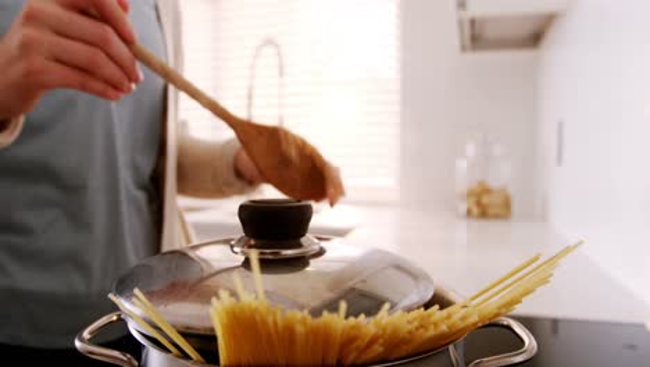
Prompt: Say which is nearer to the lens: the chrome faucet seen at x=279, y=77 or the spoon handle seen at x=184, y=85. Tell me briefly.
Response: Should be the spoon handle.

